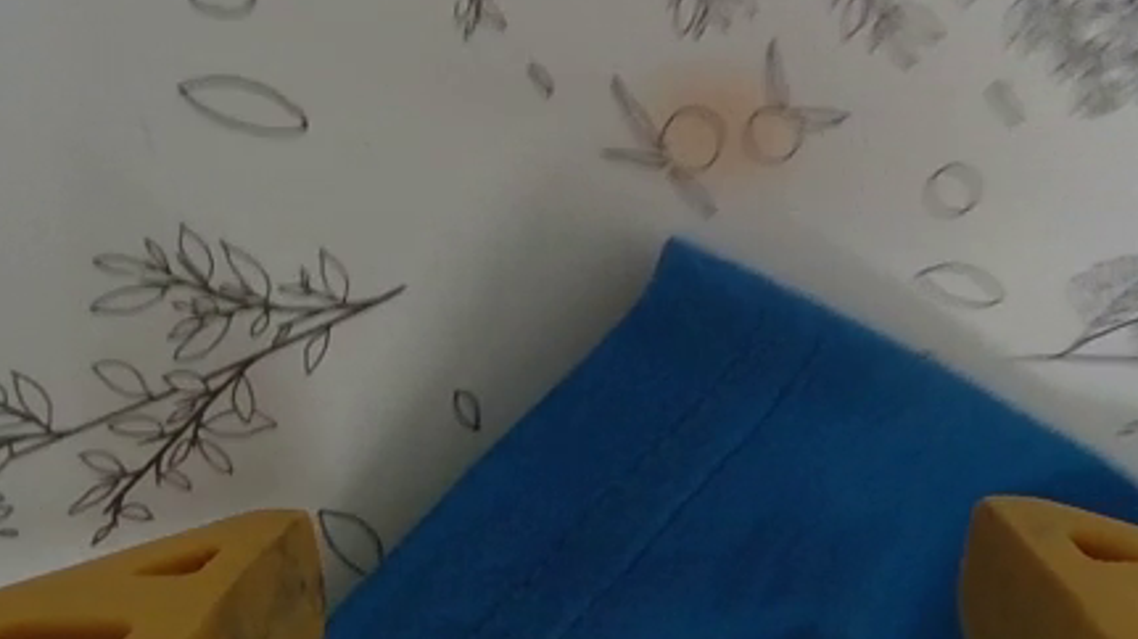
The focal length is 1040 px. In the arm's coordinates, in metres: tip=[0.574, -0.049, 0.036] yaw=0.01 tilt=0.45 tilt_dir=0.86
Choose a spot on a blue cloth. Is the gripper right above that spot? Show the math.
Blue cloth: at (679, 592)
Going straight down, the gripper lands at: (601, 497)
Gap right in the image ≈ 0.009 m
Gap up in the image ≈ -0.012 m
Image right, in the arm's axes = (cos(yaw), sin(yaw)) = (cos(0.01), sin(0.01)) = (1.000, 0.010)
Image up, in the arm's axes = (-sin(yaw), cos(yaw)) = (-0.010, 1.000)
Move = gap right × image right + gap up × image up = 0.009 × (1.000, 0.010) + (-0.012) × (-0.010, 1.000) = (0.009, -0.012) m
Target = tip + move = (0.574, -0.049) + (0.009, -0.012) = (0.583, -0.061) m
Length of the move = √(0.009² + (-0.012)²) = 0.015 m
Lined up (within 0.02 m)? 0.015 < 0.02, so yes
